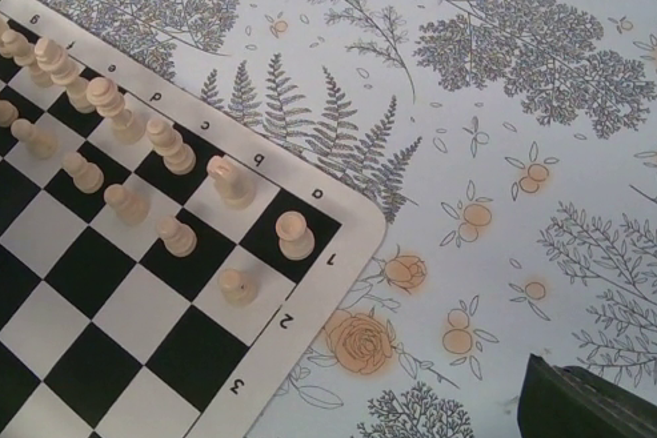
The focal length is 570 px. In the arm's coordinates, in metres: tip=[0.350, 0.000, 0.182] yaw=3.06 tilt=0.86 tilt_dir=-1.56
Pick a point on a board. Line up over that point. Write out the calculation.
Board: pixel (77, 364)
Going straight down, the gripper lands at: (320, 435)
Offset right in the picture ≈ -0.118 m
Offset up in the picture ≈ 0.033 m
Picture right, in the arm's axes = (cos(yaw), sin(yaw)) = (cos(3.06), sin(3.06)) = (-0.997, 0.082)
Picture up, in the arm's axes = (-sin(yaw), cos(yaw)) = (-0.082, -0.997)
Move = offset right · picture right + offset up · picture up = -0.118 · (-0.997, 0.082) + 0.033 · (-0.082, -0.997) = (0.115, -0.043) m
Target = tip + move = (0.350, 0.000) + (0.115, -0.043) = (0.465, -0.043) m
Length of the move = √(0.115² + (-0.043)²) = 0.123 m
Lined up before moving (within 0.02 m)? 0.123 ≥ 0.02, so no
